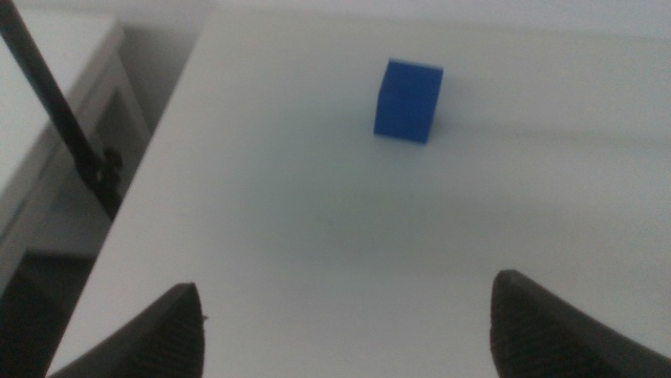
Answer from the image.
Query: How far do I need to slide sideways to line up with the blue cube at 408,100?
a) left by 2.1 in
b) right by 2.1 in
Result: b
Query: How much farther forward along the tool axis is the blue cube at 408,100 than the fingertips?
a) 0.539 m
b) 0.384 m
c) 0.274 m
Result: c
